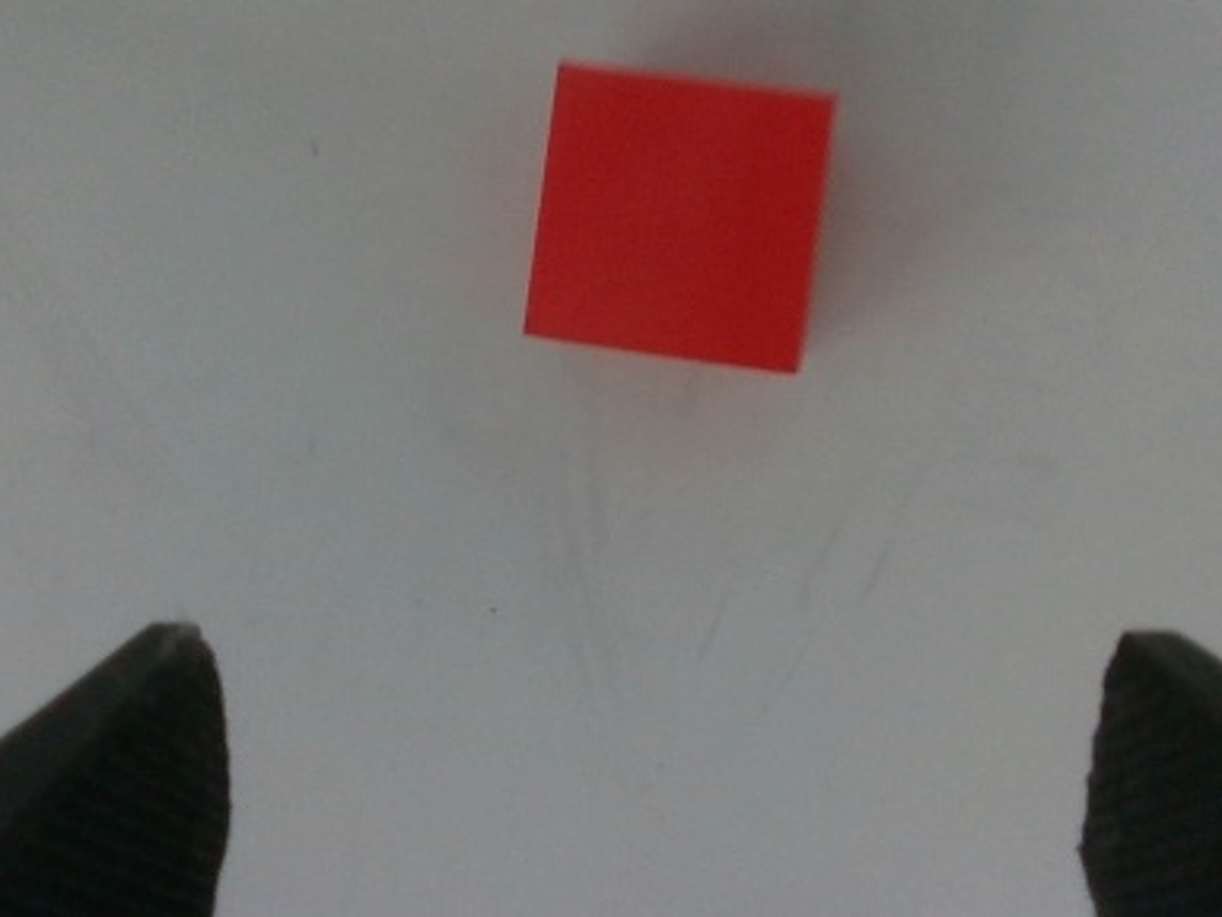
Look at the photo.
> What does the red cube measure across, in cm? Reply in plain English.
I'd estimate 4.9 centimeters.
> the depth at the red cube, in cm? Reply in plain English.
About 24.9 centimeters from the camera.
